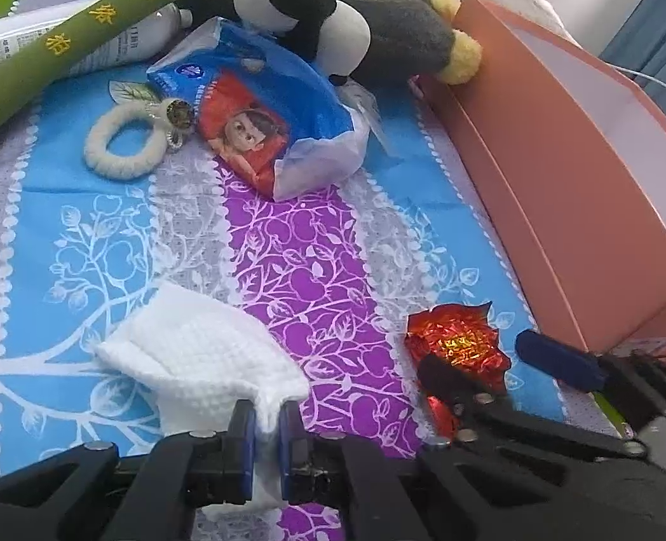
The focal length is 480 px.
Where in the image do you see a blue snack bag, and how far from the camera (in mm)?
[262,112], 289 mm

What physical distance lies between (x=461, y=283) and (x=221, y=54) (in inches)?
8.72

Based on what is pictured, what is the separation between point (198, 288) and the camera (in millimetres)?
234

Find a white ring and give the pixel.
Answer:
(122, 141)

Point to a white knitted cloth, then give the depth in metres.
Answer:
(199, 354), 0.166 metres

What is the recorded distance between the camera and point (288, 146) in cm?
28.4

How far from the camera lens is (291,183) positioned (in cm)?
28.3

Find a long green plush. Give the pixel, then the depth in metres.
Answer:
[116, 23], 0.256 metres

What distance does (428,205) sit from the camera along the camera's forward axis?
13.07 inches

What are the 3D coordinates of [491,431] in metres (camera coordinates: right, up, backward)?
(0.060, -0.058, -0.162)

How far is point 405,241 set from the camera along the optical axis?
29.9 cm

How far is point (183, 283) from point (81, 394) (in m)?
0.079

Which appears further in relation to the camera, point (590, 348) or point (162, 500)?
point (590, 348)

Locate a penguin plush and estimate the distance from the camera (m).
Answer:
(351, 30), 0.309 m

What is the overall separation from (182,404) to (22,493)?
9.3 centimetres

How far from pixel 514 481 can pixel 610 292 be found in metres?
0.225

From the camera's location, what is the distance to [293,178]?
284mm

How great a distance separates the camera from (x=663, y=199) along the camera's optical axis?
0.484 meters

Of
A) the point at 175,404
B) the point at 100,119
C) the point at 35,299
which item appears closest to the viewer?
the point at 175,404

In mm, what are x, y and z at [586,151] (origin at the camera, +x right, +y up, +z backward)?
(170, 80, -277)

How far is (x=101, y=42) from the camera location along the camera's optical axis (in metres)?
0.255

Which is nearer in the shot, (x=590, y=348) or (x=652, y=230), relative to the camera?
(x=652, y=230)
